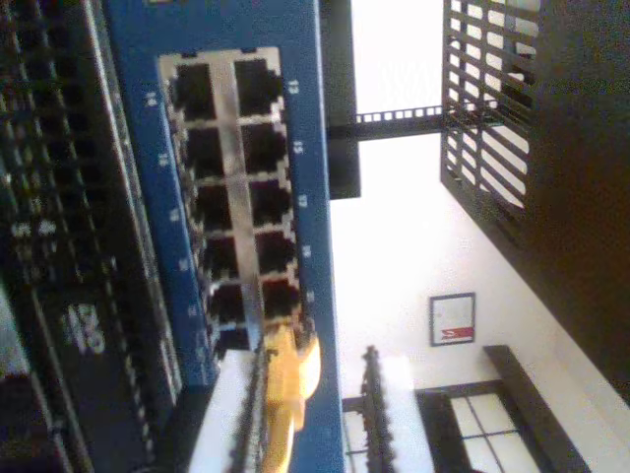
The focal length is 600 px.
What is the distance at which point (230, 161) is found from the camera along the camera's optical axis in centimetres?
14.0

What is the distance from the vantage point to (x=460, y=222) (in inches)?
155.27

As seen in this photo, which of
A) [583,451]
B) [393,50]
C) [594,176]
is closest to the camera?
[594,176]

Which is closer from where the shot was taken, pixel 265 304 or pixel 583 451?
pixel 265 304

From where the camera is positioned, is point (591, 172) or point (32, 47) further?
point (591, 172)

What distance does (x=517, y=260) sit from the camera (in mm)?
427

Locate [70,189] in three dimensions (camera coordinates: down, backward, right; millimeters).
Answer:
(-9, -127, -53)

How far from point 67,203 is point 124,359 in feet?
0.139

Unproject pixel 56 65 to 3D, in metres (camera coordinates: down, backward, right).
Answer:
(-0.033, -0.117, -0.052)

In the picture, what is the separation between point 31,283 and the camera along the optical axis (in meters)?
0.135

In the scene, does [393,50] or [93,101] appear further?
[393,50]

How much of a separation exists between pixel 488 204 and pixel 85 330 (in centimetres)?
38.6

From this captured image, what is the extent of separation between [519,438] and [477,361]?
0.781 m

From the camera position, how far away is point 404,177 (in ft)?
12.259

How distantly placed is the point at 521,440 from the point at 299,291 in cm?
415.2

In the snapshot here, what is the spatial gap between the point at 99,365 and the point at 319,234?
6.3cm

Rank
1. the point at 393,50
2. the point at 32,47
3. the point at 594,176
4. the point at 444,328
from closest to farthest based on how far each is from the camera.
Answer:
the point at 32,47 → the point at 594,176 → the point at 393,50 → the point at 444,328

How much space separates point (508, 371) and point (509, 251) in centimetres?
428.8

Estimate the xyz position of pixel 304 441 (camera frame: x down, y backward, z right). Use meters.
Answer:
(0.063, -0.182, -0.005)

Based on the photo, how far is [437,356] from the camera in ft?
14.777

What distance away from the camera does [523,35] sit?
0.381 metres

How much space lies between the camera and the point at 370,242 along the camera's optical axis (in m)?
3.941

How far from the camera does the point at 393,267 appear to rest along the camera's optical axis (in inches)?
159.96
